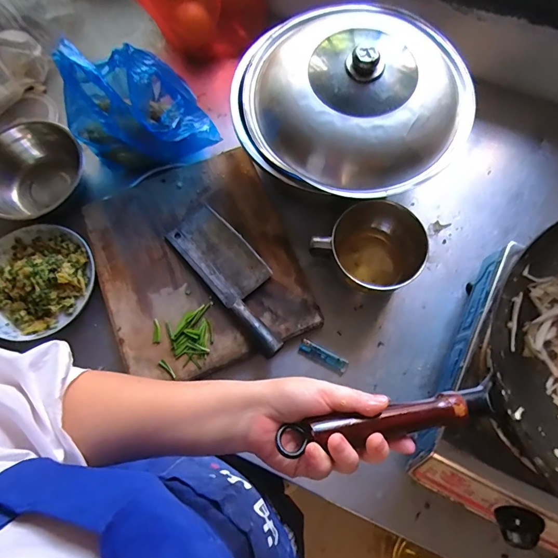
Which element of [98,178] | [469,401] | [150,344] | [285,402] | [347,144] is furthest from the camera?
[98,178]

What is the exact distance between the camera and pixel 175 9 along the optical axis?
0.671m

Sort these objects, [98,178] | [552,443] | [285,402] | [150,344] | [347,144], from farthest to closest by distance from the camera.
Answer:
[98,178]
[150,344]
[347,144]
[552,443]
[285,402]

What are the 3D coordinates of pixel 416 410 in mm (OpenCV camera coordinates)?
(124, 119, 348)

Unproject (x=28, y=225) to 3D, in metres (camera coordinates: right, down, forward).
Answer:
(-0.423, -0.091, 0.648)

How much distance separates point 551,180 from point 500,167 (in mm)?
94

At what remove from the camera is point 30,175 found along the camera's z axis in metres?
0.719

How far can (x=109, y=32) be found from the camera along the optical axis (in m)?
0.835

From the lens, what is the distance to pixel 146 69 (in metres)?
0.531

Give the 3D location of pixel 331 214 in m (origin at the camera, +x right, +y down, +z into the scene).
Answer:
(0.086, -0.106, 0.634)

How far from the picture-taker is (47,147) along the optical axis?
2.372ft

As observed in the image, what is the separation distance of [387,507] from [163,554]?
443 mm

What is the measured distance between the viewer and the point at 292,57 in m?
0.579

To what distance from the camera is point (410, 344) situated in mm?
620

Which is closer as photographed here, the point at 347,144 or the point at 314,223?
the point at 347,144

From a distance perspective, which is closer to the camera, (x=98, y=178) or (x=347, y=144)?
(x=347, y=144)

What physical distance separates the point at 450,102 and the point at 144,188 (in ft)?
1.691

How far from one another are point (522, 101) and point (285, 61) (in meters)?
0.453

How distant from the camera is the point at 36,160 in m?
0.715

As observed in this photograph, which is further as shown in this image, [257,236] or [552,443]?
[257,236]

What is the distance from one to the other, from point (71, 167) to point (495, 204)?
31.16 inches

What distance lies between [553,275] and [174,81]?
1.935 feet

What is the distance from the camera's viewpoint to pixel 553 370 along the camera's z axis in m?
0.470
